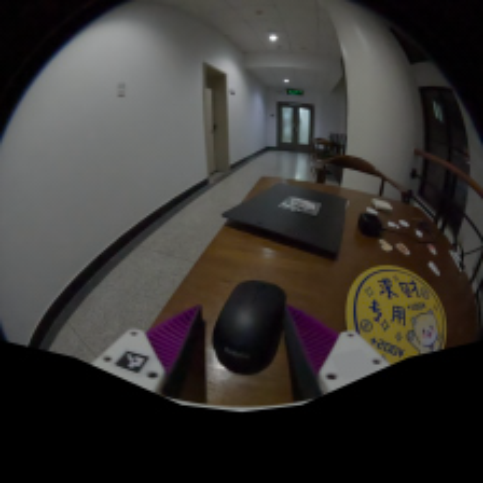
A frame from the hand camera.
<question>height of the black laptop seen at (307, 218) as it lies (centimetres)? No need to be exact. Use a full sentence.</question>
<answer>In this pose, the height of the black laptop seen at (307, 218) is 2cm.</answer>
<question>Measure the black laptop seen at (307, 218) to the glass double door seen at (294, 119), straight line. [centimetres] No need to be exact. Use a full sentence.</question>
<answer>The distance of the black laptop seen at (307, 218) from the glass double door seen at (294, 119) is about 681cm.</answer>
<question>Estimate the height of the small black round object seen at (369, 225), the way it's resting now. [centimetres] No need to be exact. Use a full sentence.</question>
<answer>As it sits, the small black round object seen at (369, 225) is 3cm tall.</answer>
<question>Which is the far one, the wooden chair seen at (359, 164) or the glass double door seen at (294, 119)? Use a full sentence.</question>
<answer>Comparing how far the wooden chair seen at (359, 164) and the glass double door seen at (294, 119) are from the camera, the farther is the glass double door.</answer>
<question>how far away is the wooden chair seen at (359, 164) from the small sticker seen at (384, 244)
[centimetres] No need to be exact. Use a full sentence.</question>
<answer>A string stretched from the small sticker seen at (384, 244) to the wooden chair seen at (359, 164) would measure 105cm.</answer>
